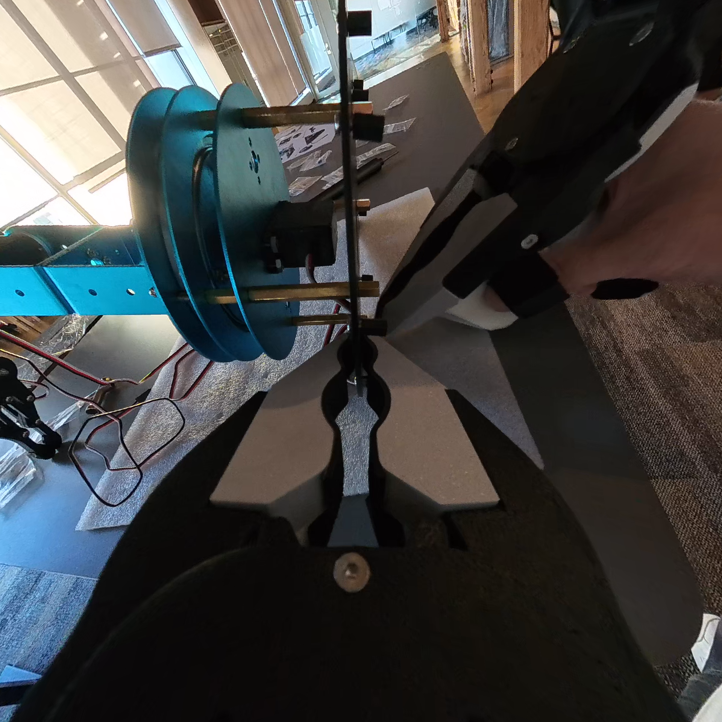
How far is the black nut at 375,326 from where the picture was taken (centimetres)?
12.9
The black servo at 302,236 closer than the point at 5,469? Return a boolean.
True
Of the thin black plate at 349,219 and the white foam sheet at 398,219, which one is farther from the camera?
white foam sheet
